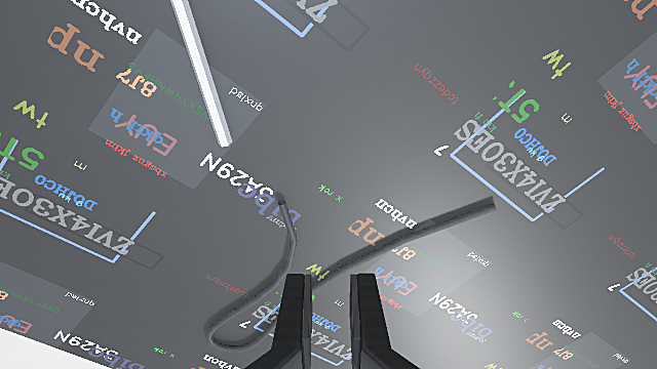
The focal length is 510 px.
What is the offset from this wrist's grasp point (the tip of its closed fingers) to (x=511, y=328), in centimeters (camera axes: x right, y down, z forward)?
(11.8, 6.5, 19.4)

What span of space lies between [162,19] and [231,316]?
0.173 metres

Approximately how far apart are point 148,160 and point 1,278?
117 mm

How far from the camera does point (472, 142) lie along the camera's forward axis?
241mm

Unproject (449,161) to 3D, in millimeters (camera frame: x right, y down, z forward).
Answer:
(59, -11, 246)

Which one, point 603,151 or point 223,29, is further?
point 603,151

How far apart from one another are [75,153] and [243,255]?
9.8 centimetres

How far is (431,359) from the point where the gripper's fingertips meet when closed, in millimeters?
237

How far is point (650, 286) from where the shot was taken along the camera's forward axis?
0.312 m

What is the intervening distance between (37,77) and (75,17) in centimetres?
3.3

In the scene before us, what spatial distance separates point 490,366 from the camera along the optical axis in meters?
0.352

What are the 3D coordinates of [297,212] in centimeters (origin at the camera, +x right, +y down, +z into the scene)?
(-1.6, 1.4, 25.9)

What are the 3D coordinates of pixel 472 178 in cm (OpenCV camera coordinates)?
(7.2, -0.3, 25.3)

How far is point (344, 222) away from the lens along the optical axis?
0.265 m

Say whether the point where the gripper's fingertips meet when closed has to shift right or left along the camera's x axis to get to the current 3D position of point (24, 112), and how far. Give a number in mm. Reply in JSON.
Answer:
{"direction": "left", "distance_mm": 131}

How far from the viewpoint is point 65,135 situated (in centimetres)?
22.4

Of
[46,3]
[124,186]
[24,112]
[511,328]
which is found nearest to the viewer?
[46,3]

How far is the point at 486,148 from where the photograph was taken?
24.3 cm

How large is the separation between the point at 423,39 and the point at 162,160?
12.9 cm

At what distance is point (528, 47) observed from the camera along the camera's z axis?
214 millimetres

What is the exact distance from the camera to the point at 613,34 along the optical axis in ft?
0.698

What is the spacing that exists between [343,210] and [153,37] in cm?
12.1

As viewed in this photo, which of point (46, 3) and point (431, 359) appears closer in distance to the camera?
point (46, 3)

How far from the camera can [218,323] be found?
0.985ft

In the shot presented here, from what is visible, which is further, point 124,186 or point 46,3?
point 124,186

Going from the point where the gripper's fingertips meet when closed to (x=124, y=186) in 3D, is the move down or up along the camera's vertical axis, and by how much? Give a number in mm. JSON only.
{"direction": "up", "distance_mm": 28}

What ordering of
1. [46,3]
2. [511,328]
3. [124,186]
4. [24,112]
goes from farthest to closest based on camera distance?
1. [511,328]
2. [124,186]
3. [24,112]
4. [46,3]
